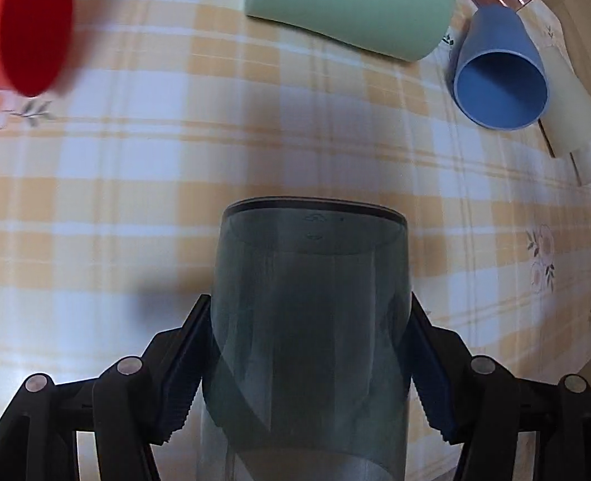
Input: Give the 3D distance separating the spot at pixel (311, 123) and the spot at pixel (561, 126). (in inches) Use a full sentence.
Output: Going straight from the spot at pixel (311, 123) to the spot at pixel (561, 126) covers 10.3 inches.
Input: From this vantage point, how far off is the spot at pixel (209, 123)? (in inches) Use a full sentence.
Output: The distance from the camera to the spot at pixel (209, 123) is 5.9 inches.
Input: Need the closer of the spot at pixel (56, 139) and the spot at pixel (315, 366) to the camera. Use a full sentence.
Output: Between the spot at pixel (315, 366) and the spot at pixel (56, 139), the nearer to the camera turns out to be the spot at pixel (315, 366).
Input: Which object, the spot at pixel (188, 365) or the spot at pixel (561, 126), has more distance to the camera? Use a full sentence.
Output: As for the spot at pixel (188, 365) and the spot at pixel (561, 126), the farther away is the spot at pixel (561, 126).
